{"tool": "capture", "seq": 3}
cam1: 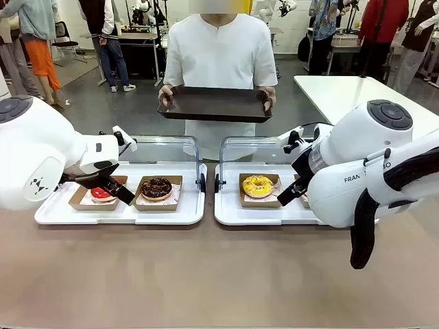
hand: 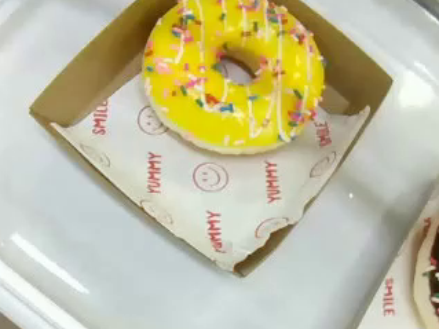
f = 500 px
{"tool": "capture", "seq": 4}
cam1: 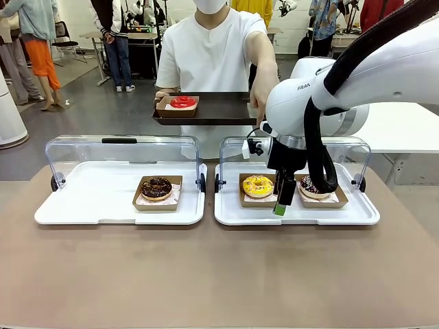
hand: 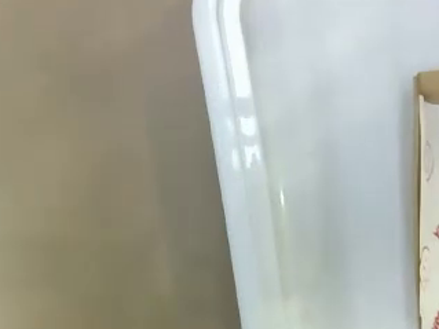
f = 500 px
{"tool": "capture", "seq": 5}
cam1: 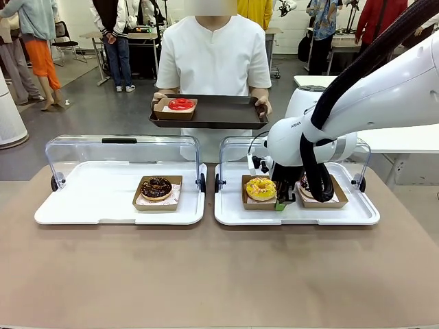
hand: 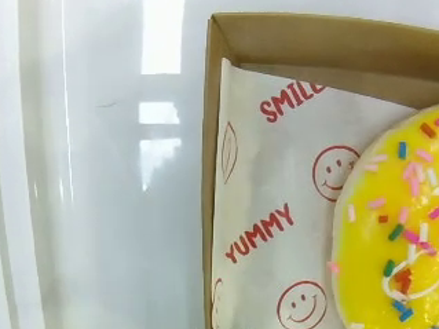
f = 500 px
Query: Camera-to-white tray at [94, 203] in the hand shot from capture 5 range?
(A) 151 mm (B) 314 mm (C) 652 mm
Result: A
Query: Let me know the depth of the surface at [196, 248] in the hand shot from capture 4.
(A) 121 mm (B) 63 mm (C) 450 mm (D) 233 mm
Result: D
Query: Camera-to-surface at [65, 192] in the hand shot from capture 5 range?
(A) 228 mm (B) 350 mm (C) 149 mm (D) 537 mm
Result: C
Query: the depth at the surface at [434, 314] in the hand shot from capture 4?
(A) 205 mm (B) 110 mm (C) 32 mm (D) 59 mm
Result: A
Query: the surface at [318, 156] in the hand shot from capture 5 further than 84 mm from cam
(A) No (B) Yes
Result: B
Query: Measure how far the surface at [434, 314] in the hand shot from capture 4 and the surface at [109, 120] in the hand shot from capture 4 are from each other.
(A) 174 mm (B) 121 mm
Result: A
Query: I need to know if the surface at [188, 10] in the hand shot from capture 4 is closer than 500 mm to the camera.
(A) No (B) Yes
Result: B
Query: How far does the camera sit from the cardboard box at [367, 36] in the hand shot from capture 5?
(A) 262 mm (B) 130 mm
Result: B
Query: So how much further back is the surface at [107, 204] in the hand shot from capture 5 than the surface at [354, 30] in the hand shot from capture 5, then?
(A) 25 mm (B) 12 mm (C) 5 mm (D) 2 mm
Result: A
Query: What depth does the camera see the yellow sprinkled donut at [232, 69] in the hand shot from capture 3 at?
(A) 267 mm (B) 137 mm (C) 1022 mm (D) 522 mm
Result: A
